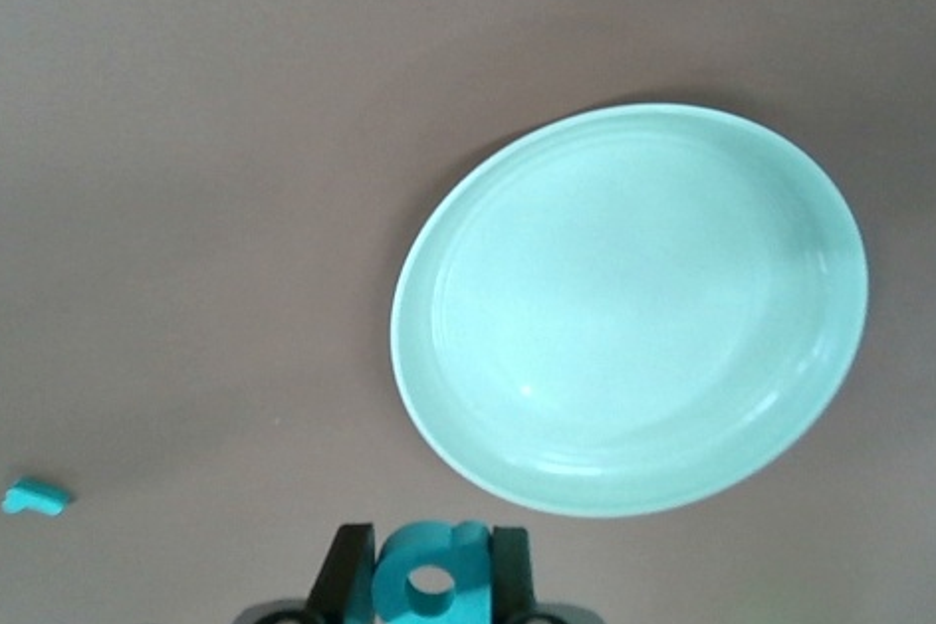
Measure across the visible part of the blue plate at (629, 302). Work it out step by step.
Real size ≈ 19.4 cm
Opposite edges: (393, 311), (863, 311)
Apparent size = 863 − 393 = 470 px
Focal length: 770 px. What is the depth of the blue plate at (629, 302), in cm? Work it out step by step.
Depth = focal length × real size / apparent size = 770 × 19.4 / 470 = 31.8 cm
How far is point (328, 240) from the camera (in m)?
0.32
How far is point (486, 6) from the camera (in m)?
0.28
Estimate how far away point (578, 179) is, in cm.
30.8
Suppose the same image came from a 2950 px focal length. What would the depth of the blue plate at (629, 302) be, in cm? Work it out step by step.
Depth = focal length × real size / apparent size = 2950 × 19.4 / 470 = 121.8 cm
